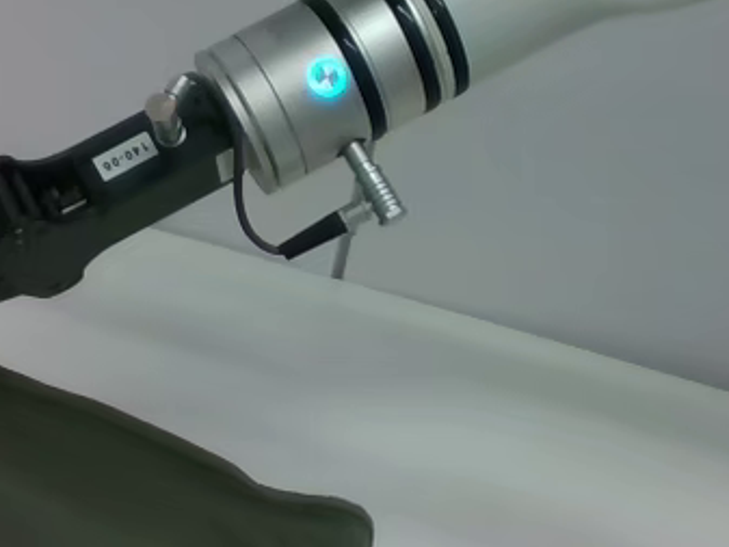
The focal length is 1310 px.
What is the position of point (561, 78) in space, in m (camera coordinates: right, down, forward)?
(0.117, -0.116, 0.786)

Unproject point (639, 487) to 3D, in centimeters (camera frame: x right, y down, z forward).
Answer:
(12.6, 9.8, 61.6)

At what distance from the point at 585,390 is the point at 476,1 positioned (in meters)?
0.332

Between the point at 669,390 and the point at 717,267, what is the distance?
79 millimetres

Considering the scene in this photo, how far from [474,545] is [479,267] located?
0.328m

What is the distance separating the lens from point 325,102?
1.493 ft

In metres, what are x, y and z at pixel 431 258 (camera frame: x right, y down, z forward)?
(0.042, -0.010, 0.834)

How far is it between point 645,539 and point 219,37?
43.5 centimetres

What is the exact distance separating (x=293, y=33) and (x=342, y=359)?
10.91 inches

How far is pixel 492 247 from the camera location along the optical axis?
0.822 m

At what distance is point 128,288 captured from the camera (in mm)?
741

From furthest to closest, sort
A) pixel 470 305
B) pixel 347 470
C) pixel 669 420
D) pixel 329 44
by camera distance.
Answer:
pixel 470 305
pixel 669 420
pixel 347 470
pixel 329 44

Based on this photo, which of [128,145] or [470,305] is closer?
[128,145]

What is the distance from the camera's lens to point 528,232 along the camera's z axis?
2.668ft

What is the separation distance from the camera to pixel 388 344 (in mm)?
744

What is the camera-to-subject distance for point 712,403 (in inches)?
30.19

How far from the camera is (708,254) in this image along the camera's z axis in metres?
0.787

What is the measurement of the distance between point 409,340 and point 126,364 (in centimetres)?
19.4

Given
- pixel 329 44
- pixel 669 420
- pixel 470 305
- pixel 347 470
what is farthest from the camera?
pixel 470 305

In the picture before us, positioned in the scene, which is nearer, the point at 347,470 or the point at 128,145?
the point at 128,145

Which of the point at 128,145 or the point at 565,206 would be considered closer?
the point at 128,145

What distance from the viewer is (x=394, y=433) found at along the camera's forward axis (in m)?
0.616

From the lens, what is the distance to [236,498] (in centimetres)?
47.7
